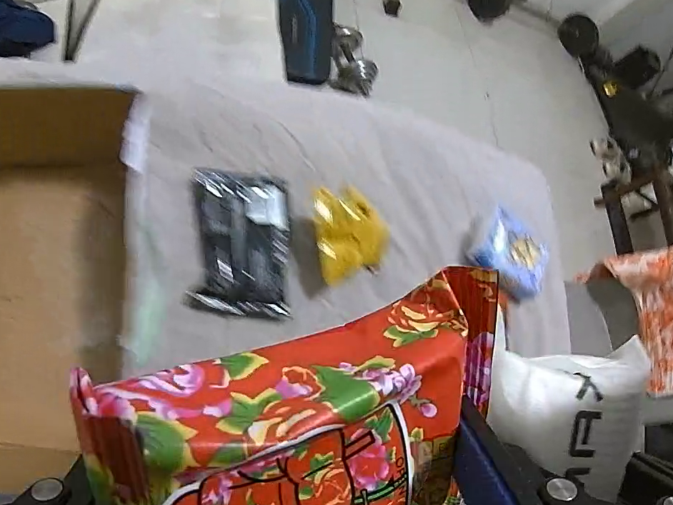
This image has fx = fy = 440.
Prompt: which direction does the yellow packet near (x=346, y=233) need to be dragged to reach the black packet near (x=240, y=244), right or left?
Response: left

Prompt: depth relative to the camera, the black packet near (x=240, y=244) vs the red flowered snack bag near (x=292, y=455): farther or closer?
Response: farther

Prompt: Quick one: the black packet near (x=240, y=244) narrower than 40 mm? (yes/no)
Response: no

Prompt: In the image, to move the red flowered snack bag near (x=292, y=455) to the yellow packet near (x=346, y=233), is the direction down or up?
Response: up

